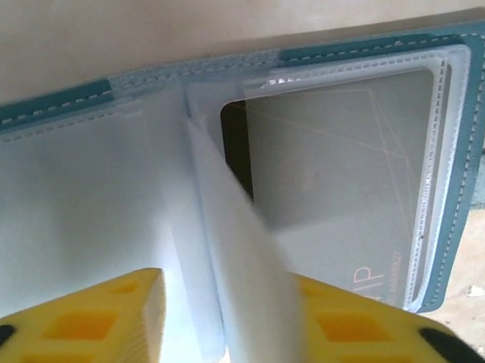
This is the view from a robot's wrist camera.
Query: How much approach distance remains between the fingertips and the credit card at (x=336, y=165), in cm?
Result: About 2 centimeters along the axis.
Query: How much should the claw move across and up or down to aim at the credit card at (x=336, y=165), in cm?
Result: 3 centimeters to the right and 2 centimeters up to line up with the credit card at (x=336, y=165).
Query: Relative to the gripper, where exactly is the open card holder at (x=484, y=107): left/right, above/below, ahead/behind, in cm?
Result: It needs 7 centimeters to the right, 4 centimeters up and 3 centimeters forward.
